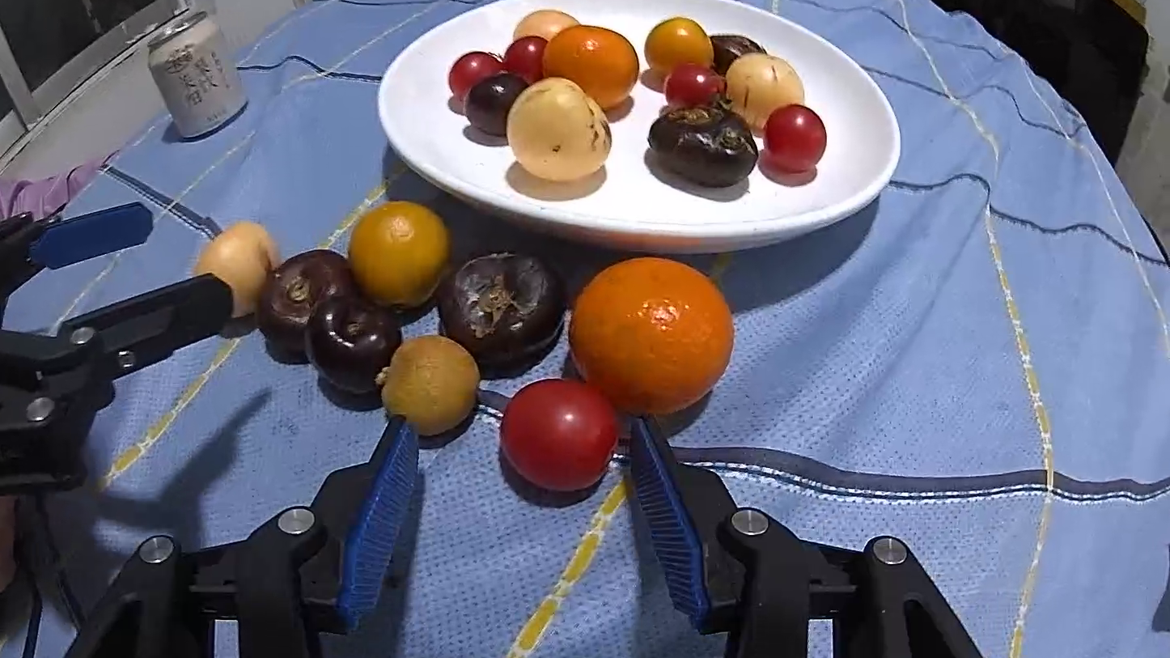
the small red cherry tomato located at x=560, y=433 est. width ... 3 centimeters
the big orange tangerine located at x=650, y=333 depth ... 12 centimeters
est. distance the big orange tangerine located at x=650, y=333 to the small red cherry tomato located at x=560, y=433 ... 3 centimeters
